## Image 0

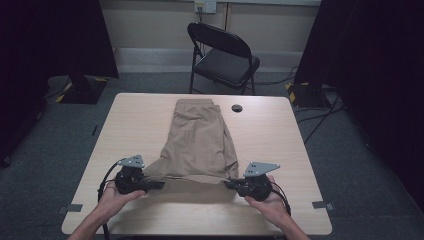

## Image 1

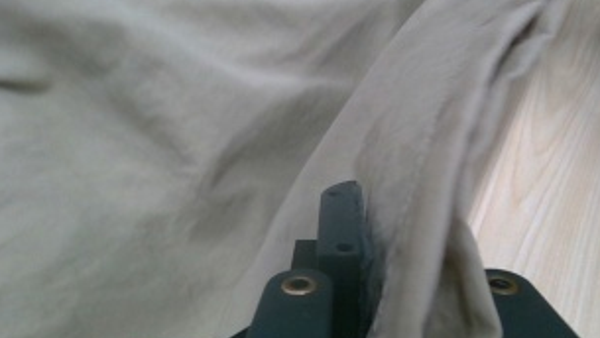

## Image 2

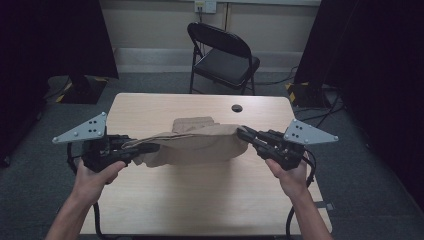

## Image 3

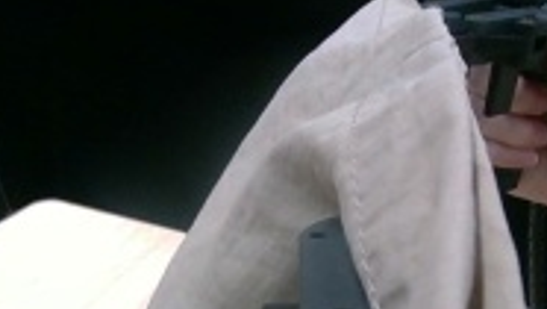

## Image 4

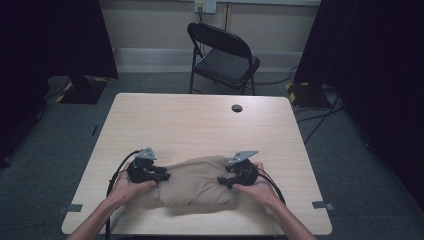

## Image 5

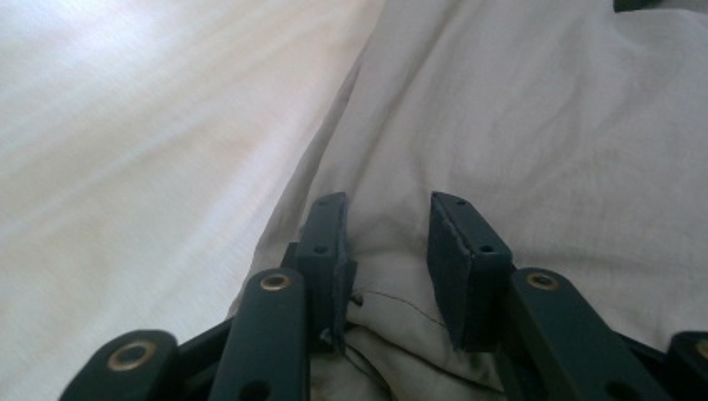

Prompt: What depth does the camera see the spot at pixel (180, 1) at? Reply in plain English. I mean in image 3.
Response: Somewhere near 133.8 cm.

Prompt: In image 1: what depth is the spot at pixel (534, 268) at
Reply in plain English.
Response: Depth: 18.5 cm.

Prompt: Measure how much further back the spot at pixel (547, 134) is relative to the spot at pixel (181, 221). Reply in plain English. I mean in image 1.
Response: Just about 10.1 cm.

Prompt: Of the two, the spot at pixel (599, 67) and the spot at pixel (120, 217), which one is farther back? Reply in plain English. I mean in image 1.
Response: The spot at pixel (599, 67), it's more distant.

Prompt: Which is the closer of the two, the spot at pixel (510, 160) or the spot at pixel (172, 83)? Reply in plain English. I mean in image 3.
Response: The spot at pixel (510, 160) is closest.

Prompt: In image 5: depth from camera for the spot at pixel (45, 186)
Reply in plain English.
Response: About 11.5 cm.

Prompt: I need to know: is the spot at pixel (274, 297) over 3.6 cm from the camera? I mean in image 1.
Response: yes

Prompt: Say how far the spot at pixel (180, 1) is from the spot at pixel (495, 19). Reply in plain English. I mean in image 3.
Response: About 111.9 cm apart.

